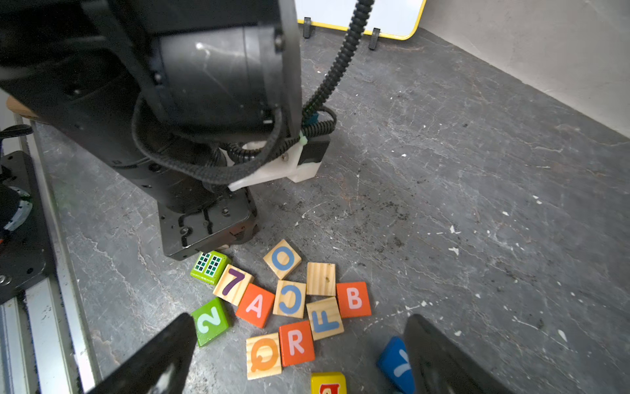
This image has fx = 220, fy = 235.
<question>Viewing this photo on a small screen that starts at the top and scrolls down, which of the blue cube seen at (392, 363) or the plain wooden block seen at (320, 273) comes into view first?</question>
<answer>the plain wooden block</answer>
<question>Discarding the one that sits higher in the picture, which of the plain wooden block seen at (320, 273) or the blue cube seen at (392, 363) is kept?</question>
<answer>the blue cube</answer>
